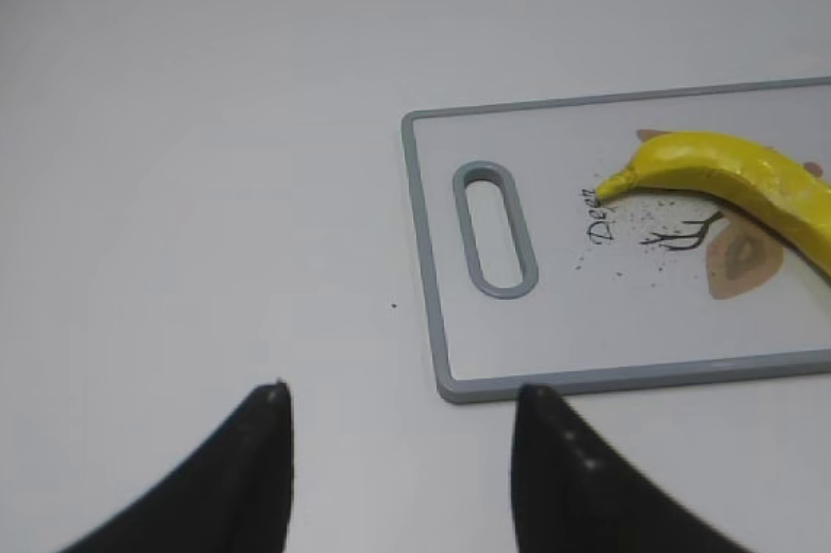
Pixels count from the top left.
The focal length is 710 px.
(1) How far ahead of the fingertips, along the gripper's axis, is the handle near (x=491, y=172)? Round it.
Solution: The handle near (x=491, y=172) is 35 centimeters ahead.
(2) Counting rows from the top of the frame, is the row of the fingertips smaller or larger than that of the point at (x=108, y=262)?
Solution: The row number is larger for the fingertips.
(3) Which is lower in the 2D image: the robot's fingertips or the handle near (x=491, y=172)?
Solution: In the 2D image, the robot's fingertips appear lower than the handle near (x=491, y=172).
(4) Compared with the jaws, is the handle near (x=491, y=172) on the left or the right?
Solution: I'm going with right.
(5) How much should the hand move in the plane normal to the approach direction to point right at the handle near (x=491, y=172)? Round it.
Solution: Move the gripper 6 centimeters to the right and 4 centimeters down.
